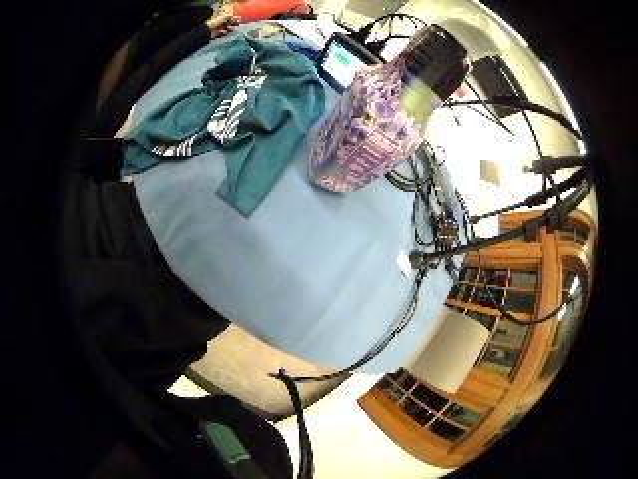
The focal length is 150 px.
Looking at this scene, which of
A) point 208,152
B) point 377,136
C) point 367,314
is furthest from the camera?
point 367,314

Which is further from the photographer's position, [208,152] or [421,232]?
[421,232]

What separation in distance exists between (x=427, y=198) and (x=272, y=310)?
349mm

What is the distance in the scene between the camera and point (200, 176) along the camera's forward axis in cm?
15.7

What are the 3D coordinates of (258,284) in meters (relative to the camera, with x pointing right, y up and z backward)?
(-0.085, -0.069, -0.178)

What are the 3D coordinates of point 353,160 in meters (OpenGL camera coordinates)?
(0.026, 0.060, -0.121)

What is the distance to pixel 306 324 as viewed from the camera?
7.68 inches

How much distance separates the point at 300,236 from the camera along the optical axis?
19.6 cm

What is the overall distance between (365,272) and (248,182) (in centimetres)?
20.9

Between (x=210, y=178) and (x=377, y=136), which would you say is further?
(x=210, y=178)

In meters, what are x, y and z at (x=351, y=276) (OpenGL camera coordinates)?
(0.042, -0.068, -0.218)

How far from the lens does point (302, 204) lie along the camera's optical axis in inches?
7.75

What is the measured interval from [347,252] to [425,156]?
0.955 ft

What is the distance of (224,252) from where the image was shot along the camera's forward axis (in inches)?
6.57

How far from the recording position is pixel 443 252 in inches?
8.54

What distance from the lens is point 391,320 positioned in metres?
0.24

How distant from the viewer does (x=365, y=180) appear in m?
0.15

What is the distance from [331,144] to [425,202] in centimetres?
25.8

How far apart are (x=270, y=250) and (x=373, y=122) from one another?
0.17m

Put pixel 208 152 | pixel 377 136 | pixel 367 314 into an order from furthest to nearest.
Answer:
pixel 367 314 > pixel 208 152 > pixel 377 136

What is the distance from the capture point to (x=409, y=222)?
0.846 ft

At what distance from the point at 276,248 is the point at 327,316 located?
4.97 inches

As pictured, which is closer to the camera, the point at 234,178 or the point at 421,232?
the point at 234,178
